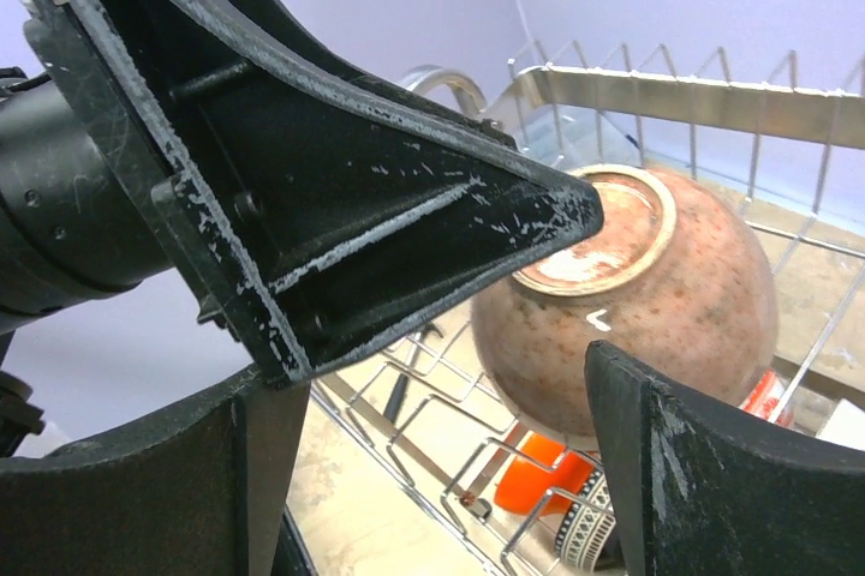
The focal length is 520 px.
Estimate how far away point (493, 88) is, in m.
0.858
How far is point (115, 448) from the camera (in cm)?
7.4
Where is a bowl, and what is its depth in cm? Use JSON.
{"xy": [658, 287], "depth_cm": 17.0}
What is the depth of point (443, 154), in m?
0.110
